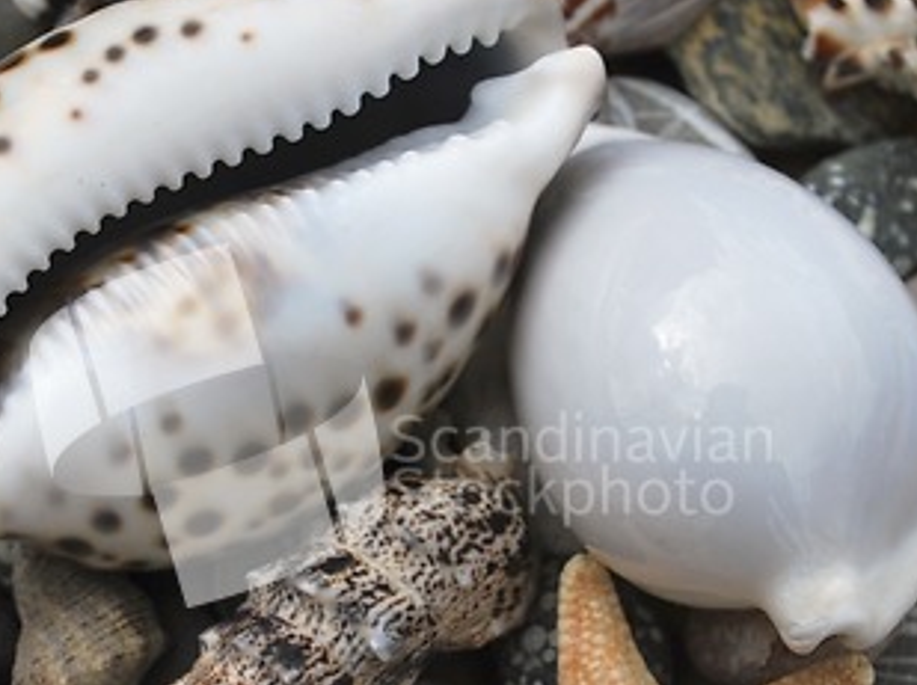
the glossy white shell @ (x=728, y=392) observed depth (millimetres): 255
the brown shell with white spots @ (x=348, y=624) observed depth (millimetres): 260
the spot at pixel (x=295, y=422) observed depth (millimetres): 262
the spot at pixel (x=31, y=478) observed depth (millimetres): 255
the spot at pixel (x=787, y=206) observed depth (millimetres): 266
